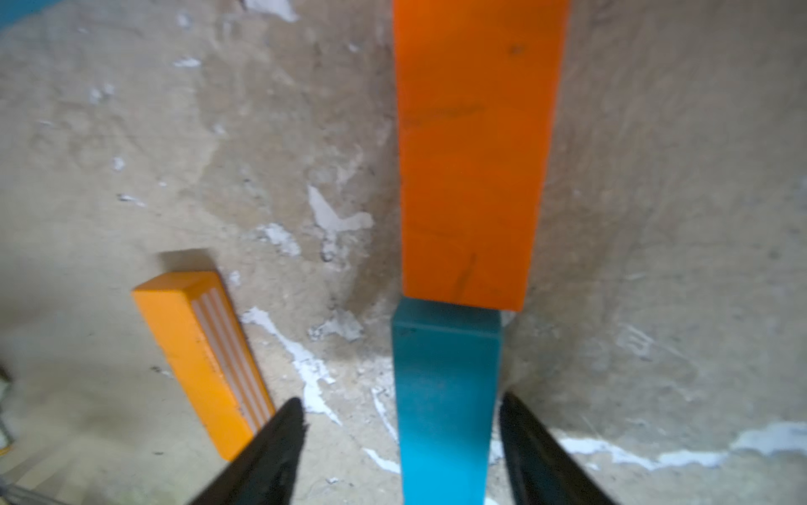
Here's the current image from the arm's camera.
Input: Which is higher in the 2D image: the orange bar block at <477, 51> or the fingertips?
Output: The orange bar block at <477, 51>
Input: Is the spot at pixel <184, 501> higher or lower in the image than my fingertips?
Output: Lower
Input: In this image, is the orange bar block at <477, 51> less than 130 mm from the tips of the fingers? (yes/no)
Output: Yes
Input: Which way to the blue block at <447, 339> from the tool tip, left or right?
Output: Right
